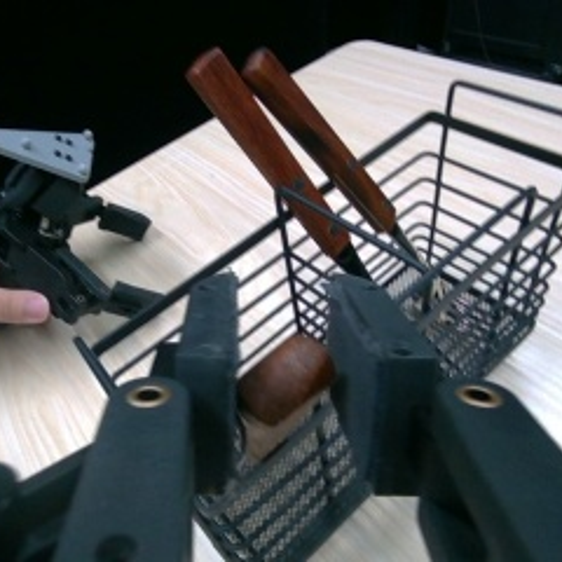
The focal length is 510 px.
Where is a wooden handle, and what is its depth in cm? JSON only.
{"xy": [270, 83], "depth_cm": 19.5}
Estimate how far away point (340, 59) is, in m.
0.612
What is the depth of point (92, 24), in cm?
104.1
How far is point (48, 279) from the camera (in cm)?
32.2
